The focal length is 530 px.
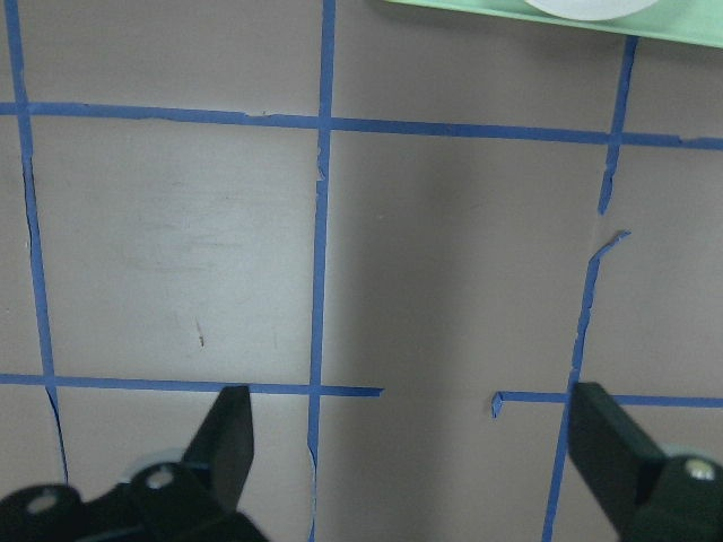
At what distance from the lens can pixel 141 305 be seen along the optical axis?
0.458 m

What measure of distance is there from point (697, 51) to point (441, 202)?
23.3 cm

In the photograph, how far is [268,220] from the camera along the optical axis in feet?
1.448

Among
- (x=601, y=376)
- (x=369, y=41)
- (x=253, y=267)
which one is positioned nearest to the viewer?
(x=369, y=41)

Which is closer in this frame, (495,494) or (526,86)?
(526,86)

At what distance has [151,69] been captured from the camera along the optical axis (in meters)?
0.408

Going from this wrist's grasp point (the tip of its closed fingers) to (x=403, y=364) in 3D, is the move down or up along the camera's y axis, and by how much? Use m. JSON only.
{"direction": "down", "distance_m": 0.047}

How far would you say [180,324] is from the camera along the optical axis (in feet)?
1.520

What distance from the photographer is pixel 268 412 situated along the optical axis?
1.606 feet

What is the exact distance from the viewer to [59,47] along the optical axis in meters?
0.404

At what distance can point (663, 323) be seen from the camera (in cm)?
47.7

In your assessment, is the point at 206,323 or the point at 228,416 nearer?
the point at 228,416

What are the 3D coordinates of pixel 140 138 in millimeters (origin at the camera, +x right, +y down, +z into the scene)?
(-183, -105, 420)

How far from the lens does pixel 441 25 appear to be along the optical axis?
0.408 m

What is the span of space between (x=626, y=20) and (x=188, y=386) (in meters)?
0.476

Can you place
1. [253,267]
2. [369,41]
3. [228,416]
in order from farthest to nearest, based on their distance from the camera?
1. [253,267]
2. [369,41]
3. [228,416]

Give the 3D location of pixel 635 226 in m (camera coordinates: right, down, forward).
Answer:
(0.227, -0.037, 0.453)

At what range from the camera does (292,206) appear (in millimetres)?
439

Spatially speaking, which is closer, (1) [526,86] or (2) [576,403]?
(2) [576,403]

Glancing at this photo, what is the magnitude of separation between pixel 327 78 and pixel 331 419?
301mm

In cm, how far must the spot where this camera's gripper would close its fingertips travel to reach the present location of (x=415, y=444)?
36.8

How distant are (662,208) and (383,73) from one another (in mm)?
261

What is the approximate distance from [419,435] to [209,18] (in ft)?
1.310

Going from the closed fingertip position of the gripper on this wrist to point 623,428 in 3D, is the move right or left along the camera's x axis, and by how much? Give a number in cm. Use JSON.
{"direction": "right", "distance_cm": 4.4}

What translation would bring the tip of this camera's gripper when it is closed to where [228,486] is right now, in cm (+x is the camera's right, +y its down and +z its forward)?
(-4.4, 1.1, -3.9)

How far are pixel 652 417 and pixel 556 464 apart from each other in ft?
0.332

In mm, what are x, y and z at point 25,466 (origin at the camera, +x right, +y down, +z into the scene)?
(-328, 187, 498)
